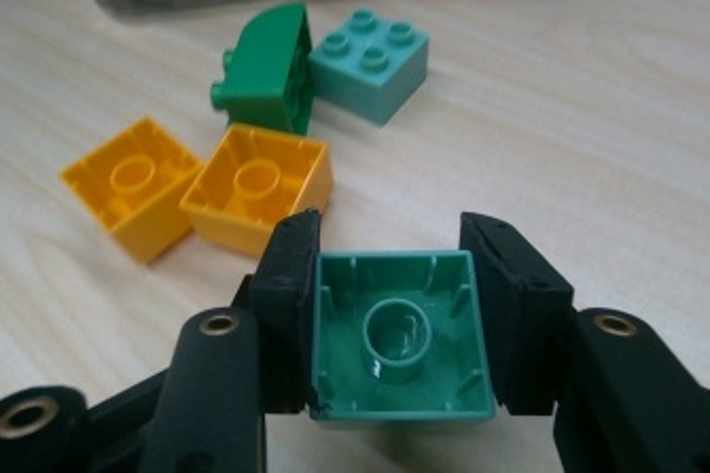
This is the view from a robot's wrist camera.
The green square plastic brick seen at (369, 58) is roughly 3.9 cm across.
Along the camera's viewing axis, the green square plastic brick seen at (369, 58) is 15.7 cm out.
